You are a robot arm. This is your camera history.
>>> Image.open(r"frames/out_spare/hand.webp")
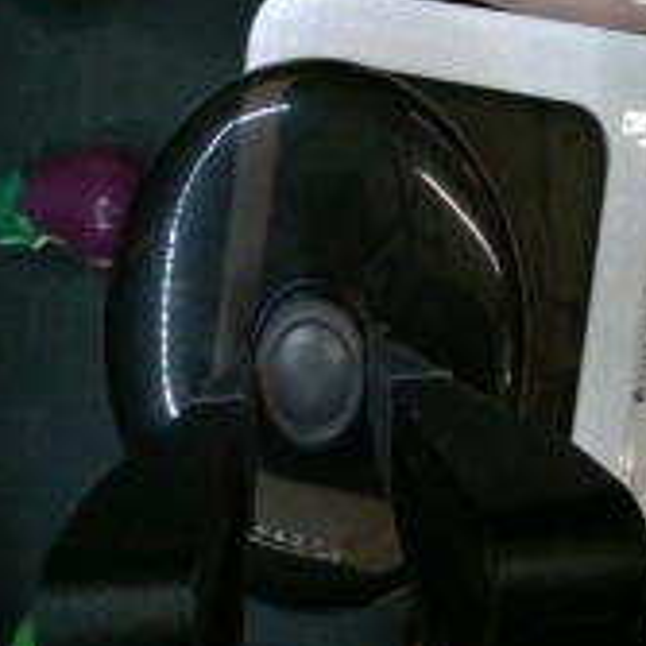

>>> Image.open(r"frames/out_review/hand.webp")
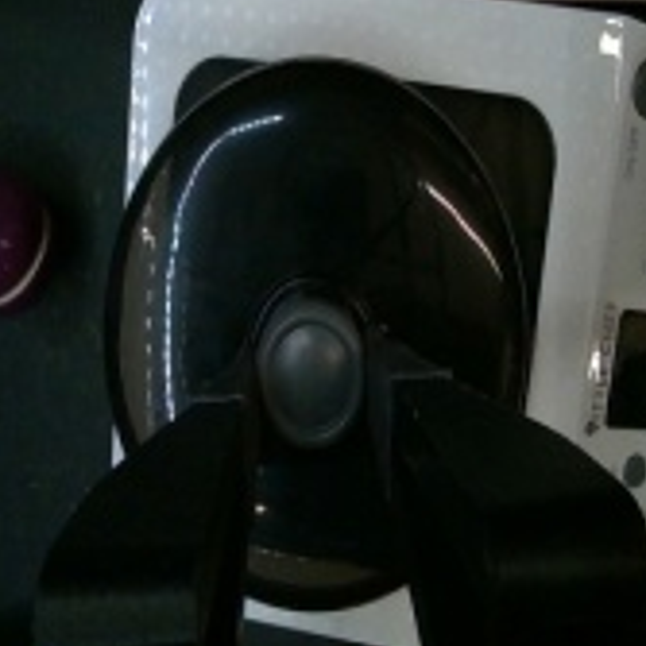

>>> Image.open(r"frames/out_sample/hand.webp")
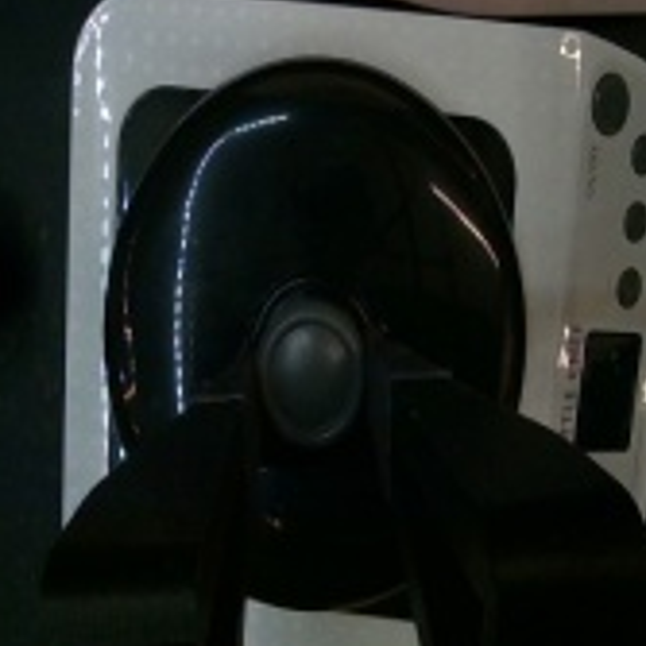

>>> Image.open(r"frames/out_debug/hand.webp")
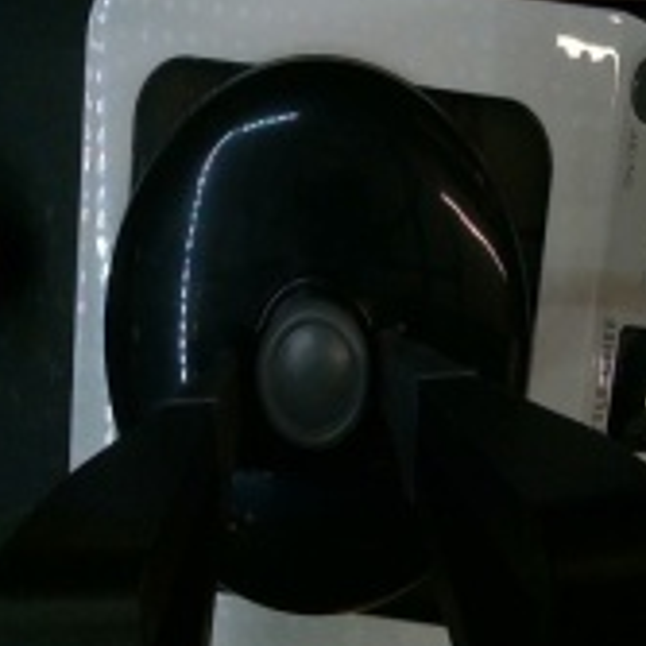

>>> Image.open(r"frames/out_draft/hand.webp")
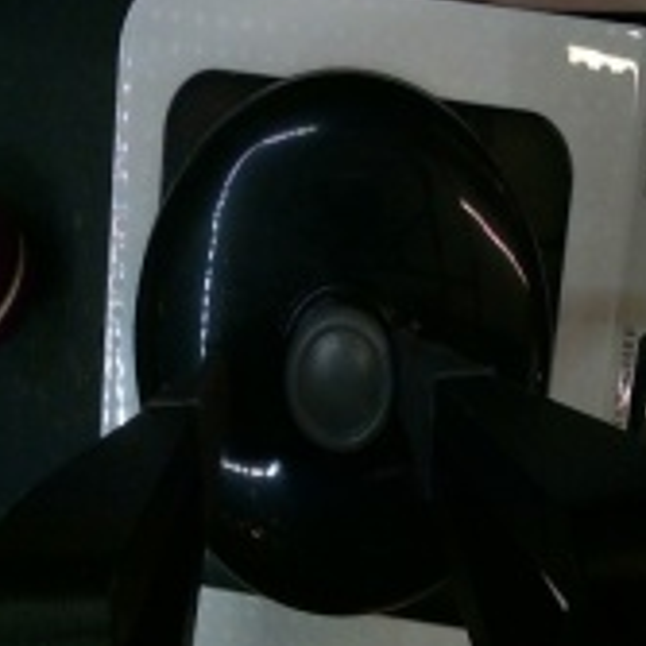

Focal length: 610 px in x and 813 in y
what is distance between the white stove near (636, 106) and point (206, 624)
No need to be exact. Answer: 0.16 m
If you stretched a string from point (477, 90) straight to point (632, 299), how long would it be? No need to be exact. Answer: 0.06 m
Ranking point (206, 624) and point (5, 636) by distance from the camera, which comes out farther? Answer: Point (206, 624)
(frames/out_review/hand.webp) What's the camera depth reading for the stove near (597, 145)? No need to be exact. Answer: 0.18 m
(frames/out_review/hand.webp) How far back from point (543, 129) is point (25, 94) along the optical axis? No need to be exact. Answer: 0.03 m
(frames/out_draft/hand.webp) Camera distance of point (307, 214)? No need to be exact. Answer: 0.14 m
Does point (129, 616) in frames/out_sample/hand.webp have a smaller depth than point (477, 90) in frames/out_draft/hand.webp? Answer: Yep
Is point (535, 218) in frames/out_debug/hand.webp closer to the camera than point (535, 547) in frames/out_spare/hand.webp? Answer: Nope
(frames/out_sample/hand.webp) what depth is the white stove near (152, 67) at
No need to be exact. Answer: 0.17 m
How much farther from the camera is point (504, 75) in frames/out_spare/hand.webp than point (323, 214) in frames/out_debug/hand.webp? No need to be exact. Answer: 0.06 m
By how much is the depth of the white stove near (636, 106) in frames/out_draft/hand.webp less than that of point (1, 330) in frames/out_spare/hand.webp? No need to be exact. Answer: 0.09 m
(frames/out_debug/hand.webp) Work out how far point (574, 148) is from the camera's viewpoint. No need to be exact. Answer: 0.16 m
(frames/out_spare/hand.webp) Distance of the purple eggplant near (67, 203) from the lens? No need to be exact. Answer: 0.22 m
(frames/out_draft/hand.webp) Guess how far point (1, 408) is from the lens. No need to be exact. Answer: 0.21 m
